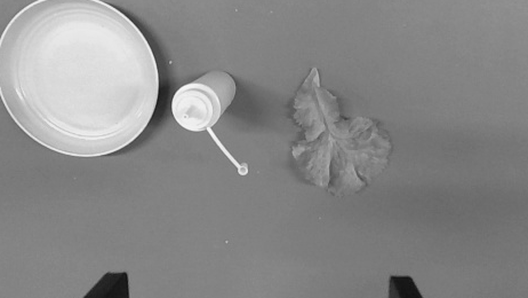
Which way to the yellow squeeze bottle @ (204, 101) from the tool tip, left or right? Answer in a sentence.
I'd say left.
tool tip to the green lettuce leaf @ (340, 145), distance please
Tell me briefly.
About 418 mm straight-line.
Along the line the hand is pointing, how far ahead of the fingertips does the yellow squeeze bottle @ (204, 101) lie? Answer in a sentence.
The yellow squeeze bottle @ (204, 101) is 261 mm ahead.
